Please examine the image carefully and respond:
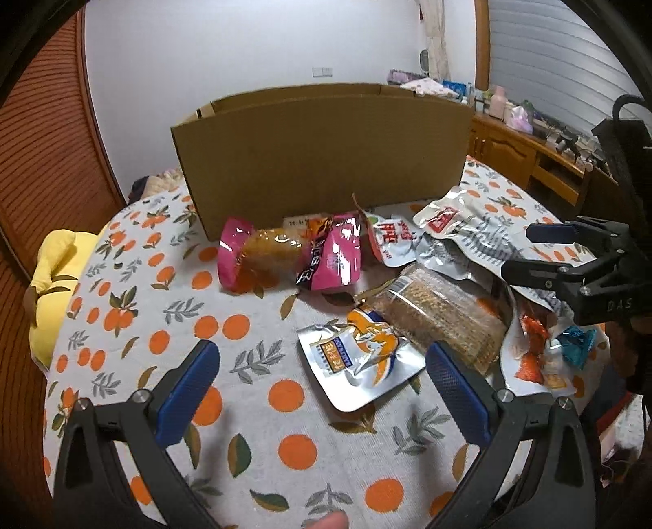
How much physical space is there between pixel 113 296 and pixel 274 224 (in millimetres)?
190

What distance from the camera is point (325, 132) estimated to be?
0.619 feet

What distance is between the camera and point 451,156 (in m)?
0.239

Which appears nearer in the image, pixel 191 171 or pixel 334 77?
pixel 191 171

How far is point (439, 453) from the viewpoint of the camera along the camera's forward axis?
99 millimetres

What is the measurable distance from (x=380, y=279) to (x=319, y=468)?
0.461ft

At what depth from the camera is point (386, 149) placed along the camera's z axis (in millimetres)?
216

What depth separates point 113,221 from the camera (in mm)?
299

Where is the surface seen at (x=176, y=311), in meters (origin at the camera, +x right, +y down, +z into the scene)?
(-0.119, 0.033, 0.175)

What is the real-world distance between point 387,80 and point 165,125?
76.64 inches

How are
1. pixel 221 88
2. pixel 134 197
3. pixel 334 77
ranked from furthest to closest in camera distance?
pixel 334 77
pixel 221 88
pixel 134 197

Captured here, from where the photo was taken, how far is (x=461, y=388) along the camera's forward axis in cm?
7.3

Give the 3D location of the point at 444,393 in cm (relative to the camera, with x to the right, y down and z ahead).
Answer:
(5.0, 5.1, 8.7)

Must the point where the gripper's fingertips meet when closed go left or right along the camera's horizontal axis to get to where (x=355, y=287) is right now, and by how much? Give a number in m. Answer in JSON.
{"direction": "right", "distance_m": 0.023}

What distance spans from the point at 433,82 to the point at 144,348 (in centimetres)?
224.9

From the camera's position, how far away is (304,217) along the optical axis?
0.230 m

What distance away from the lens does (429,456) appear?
99 millimetres

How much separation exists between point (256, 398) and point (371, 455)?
0.074 meters

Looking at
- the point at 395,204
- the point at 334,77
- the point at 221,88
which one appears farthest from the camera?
the point at 334,77

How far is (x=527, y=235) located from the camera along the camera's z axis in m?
0.187

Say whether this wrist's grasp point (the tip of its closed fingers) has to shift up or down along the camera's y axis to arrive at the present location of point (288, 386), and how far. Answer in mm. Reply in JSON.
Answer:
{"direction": "down", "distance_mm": 34}

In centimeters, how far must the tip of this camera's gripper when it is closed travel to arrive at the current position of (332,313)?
4.2

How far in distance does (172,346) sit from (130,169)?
2.246 meters

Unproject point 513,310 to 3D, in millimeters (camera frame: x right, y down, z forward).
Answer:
(138, 29, 143)

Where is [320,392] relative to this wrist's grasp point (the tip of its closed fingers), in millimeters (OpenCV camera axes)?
(-2, 35, 2)

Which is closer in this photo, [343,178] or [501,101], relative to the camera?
[343,178]
